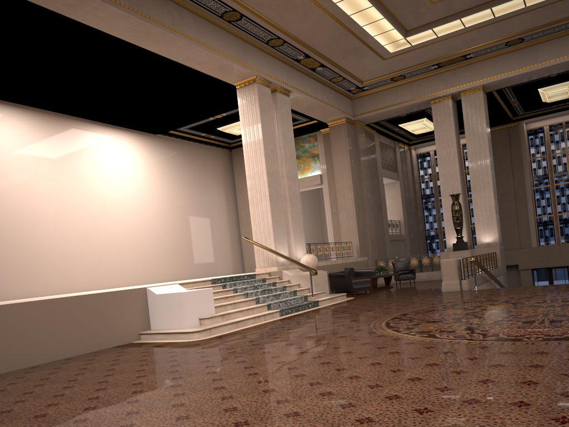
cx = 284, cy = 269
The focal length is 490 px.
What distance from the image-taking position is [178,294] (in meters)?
8.87

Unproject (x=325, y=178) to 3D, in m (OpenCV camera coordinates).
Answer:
(1.65, -3.69, 19.75)

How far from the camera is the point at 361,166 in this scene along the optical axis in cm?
1884

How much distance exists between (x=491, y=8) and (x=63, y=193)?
13029 millimetres

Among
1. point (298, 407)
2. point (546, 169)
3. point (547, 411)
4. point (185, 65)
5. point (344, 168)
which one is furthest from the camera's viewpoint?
point (546, 169)

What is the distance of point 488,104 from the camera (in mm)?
18674

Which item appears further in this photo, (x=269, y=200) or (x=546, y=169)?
(x=546, y=169)

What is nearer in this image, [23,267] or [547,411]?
[547,411]

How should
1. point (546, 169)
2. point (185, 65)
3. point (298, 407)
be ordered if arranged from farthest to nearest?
point (546, 169) > point (185, 65) > point (298, 407)

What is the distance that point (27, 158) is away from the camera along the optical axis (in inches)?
538

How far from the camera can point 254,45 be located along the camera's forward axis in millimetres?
13338

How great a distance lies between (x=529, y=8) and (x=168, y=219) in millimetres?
13002

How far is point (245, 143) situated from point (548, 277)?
15.6 meters

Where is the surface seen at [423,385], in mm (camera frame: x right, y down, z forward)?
(1116, 927, 3940)

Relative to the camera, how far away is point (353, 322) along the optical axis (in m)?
8.34

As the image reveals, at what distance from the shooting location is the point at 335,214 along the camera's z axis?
64.1ft

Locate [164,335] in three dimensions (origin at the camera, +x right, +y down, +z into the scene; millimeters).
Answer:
(-2146, 1173, 8734)

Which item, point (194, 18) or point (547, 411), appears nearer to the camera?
point (547, 411)

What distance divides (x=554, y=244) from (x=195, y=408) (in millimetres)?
22250

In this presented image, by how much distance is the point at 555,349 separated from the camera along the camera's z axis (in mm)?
4650

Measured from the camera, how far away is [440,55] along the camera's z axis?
1584 cm

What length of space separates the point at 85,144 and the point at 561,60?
587 inches

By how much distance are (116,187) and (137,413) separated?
44.1 feet
